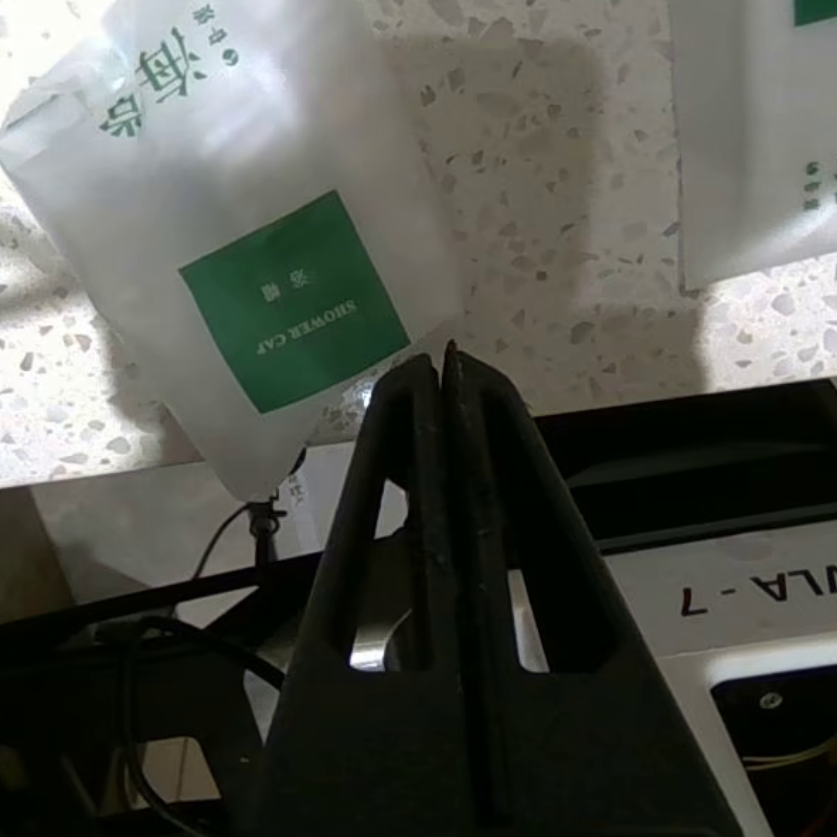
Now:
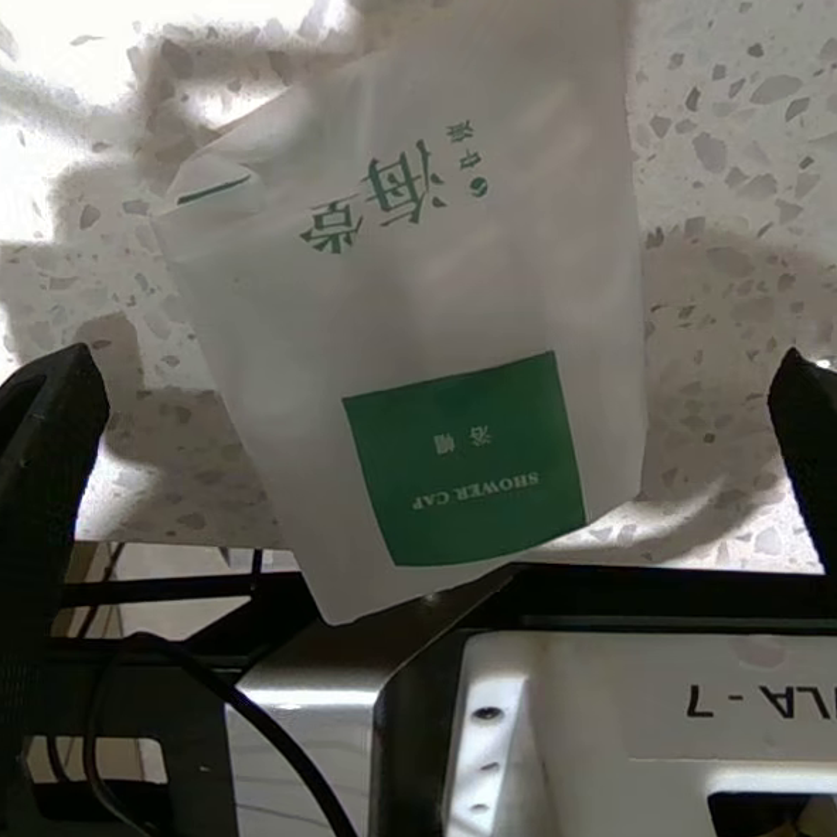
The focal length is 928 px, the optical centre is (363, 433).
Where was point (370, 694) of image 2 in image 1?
[378, 651]
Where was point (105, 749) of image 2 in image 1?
[152, 759]
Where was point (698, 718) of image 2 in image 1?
[693, 616]
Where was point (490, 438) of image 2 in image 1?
[307, 278]
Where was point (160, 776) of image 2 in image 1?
[212, 786]
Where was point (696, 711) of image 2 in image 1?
[689, 610]
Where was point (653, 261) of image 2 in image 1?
[431, 115]
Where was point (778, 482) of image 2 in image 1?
[618, 305]
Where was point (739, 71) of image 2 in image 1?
out of view
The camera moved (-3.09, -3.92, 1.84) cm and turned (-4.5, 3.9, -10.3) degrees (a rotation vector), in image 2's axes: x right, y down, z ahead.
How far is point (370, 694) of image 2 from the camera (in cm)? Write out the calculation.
In image 1: (378, 651)
Lens distortion: small
Corrected for the turn = (378, 651) rotated by (4.5, -3.9, 10.3) degrees = (283, 570)
Parallax in y = 570 - 694 = -124 px
Pixels from centre = 570 - 433 = 137 px
Depth = (focal length * move down - pixels from centre * move ahead) / parallax = (928 * (-3.92) - 137 * 1.84) / (-124) = (-3637.76 - 252.08) / (-124) = -3889.84 / (-124) = 31.4 cm
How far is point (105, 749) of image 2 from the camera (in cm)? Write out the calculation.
In image 1: (152, 759)
Lens distortion: small
Corrected for the turn = (152, 759) rotated by (4.5, -3.9, 10.3) degrees = (42, 637)
Parallax in y = 637 - 749 = -112 px
Pixels from centre = 637 - 433 = 204 px
Depth = (focal length * move down - pixels from centre * move ahead) / parallax = (928 * (-3.92) - 204 * 1.84) / (-112) = (-3637.76 - 375.36) / (-112) = -4013.12 / (-112) = 35.8 cm
